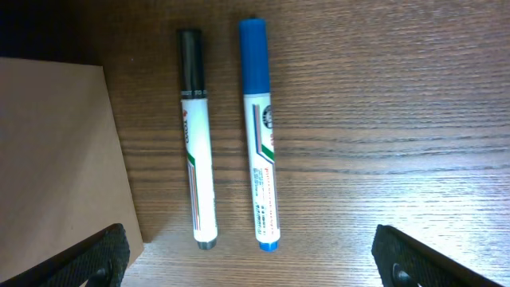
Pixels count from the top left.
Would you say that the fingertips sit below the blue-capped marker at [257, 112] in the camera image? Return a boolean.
true
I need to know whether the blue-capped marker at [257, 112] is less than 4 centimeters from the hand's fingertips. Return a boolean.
false
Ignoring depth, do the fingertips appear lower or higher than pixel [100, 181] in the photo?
lower
